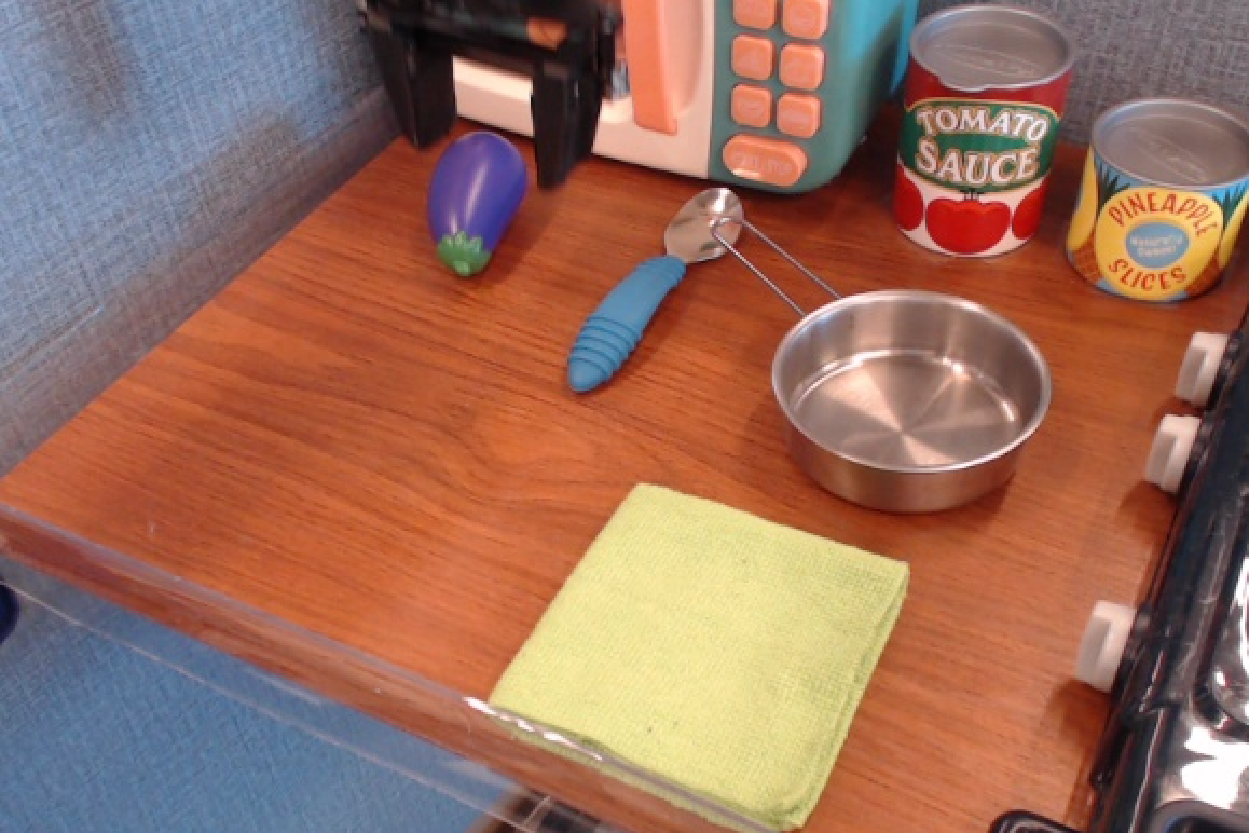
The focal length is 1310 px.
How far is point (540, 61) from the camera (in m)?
0.445
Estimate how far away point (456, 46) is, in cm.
45.6
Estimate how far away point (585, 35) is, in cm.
44.1
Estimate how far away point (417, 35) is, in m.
0.460
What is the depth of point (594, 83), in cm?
44.2
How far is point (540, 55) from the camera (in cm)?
44.5
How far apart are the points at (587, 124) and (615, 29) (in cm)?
5.2
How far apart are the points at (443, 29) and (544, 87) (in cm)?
4.7
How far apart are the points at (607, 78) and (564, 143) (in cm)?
2.8
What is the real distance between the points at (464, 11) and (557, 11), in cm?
3.1
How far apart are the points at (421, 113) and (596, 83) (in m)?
0.076
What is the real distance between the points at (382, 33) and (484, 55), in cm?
3.6
